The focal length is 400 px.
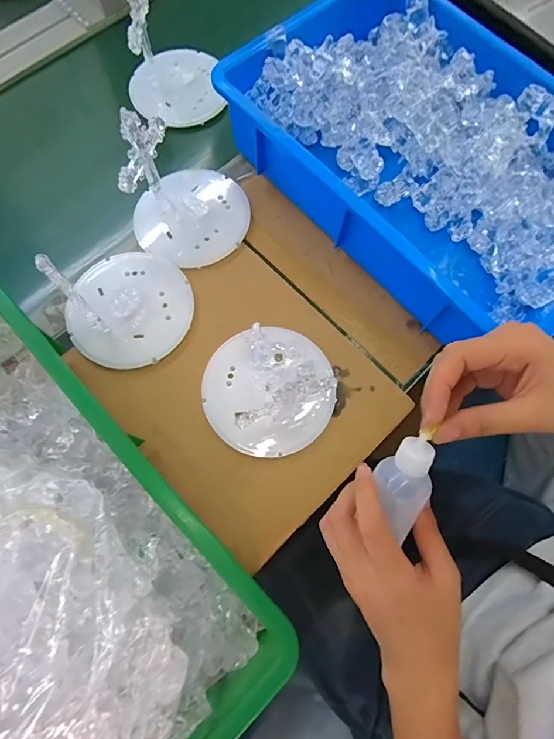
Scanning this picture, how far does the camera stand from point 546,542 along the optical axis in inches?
17.62

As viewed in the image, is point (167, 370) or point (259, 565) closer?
point (259, 565)

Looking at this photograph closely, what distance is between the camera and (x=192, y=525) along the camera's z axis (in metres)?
0.29

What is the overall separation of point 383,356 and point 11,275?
0.92 m

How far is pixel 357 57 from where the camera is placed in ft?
1.51

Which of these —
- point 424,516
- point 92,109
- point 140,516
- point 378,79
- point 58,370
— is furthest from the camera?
point 92,109

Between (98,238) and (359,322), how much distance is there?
2.733 ft

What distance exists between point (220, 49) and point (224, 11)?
0.239 feet

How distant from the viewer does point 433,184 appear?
0.45m

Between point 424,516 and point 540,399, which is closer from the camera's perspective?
point 540,399

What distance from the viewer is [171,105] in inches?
20.66

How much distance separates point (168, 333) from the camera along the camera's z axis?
1.389ft

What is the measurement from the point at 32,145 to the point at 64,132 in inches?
2.86

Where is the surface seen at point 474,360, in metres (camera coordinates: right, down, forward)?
(0.112, -0.005, 0.230)

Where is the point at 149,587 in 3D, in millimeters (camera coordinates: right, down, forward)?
(-85, 146, 270)

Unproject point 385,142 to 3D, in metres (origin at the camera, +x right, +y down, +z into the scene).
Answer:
(0.122, -0.257, 0.458)

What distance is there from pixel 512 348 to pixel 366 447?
0.644ft

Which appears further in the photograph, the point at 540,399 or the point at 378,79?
the point at 378,79

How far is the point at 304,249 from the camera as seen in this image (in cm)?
45.7

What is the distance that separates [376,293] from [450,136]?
183mm

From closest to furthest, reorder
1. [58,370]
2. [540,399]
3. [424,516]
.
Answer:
[540,399] < [424,516] < [58,370]

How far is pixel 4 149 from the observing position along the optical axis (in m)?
0.84

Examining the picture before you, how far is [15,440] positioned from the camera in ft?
1.22
